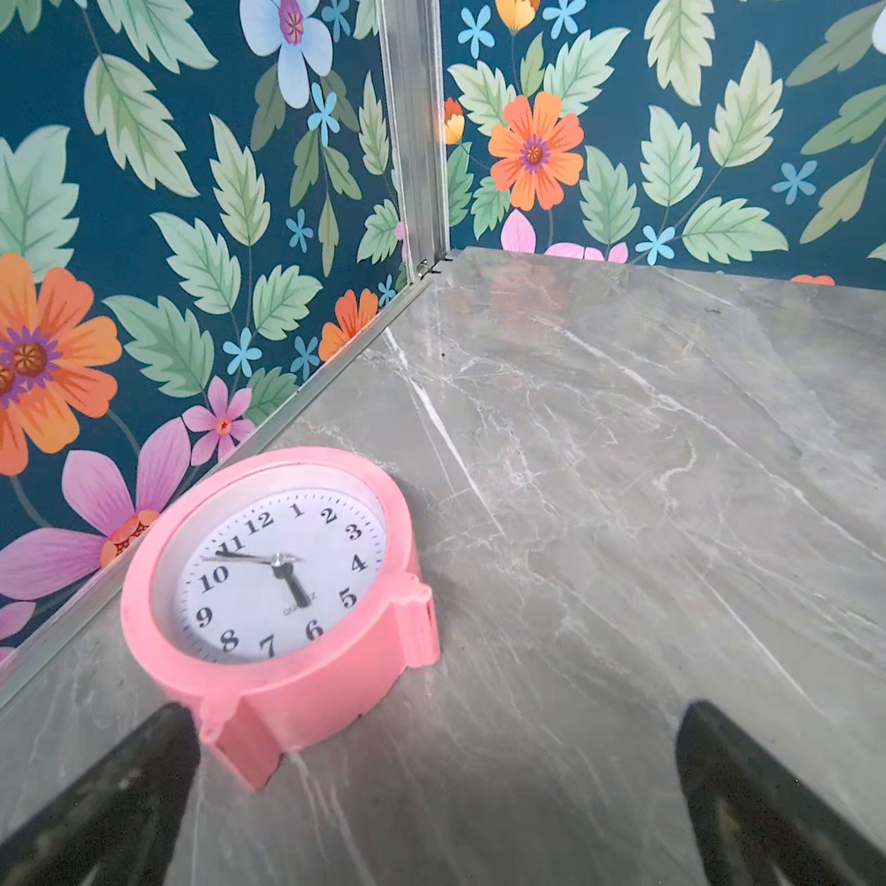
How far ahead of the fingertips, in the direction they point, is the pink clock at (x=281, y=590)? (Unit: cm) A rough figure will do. 8 centimetres more.
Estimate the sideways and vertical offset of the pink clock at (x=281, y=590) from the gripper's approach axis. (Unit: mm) Shift 59 millimetres left and 36 millimetres down.
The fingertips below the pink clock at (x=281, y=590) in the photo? Yes.
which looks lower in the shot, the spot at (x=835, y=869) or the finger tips In the shot, the spot at (x=835, y=869) appears lower than the finger tips.
